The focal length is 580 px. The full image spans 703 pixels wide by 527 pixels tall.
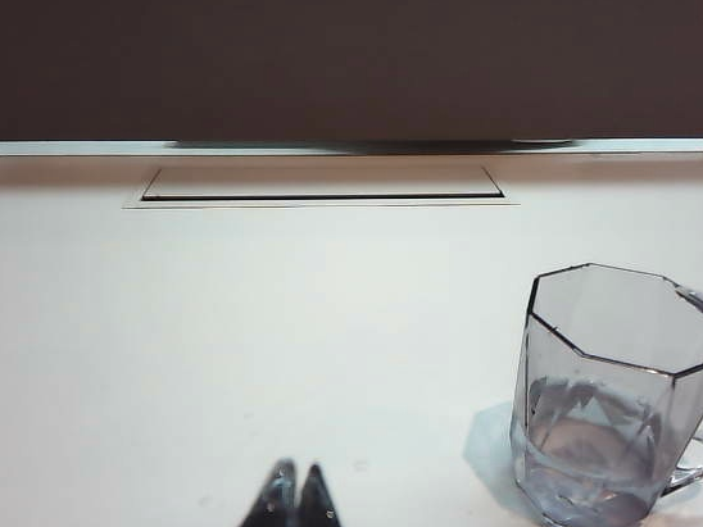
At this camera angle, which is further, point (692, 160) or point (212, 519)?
point (692, 160)

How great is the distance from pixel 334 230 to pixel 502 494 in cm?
30.2

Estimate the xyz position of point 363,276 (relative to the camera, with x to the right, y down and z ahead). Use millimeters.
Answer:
(10, 10, 464)

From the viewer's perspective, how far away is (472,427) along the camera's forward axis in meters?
0.32

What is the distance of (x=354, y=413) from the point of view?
13.05 inches

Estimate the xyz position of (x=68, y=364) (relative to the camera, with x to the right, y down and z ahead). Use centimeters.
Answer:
(-17.6, 6.3, 36.8)

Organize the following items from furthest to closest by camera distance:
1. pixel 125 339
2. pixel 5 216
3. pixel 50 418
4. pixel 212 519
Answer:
pixel 5 216, pixel 125 339, pixel 50 418, pixel 212 519

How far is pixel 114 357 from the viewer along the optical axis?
374 mm

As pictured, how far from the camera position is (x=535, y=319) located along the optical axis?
0.23 meters

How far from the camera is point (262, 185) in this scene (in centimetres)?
62.9

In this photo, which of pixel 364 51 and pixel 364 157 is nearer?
pixel 364 51

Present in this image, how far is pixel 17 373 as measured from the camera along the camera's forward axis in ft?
1.18

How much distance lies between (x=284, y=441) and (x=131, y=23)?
0.50 m

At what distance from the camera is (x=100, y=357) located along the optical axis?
37.4 centimetres

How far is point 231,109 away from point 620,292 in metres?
0.51

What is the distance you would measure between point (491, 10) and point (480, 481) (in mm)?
511

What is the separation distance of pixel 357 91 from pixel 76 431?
1.558 ft

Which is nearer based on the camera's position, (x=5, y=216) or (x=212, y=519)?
(x=212, y=519)

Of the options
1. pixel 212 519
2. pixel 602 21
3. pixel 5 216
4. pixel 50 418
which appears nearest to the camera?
pixel 212 519

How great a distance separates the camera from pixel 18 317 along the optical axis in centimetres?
41.2

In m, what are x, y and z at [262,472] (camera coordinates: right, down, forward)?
(-0.045, 0.105, 0.295)

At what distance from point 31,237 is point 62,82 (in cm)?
22.1

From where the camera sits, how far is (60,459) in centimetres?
30.2
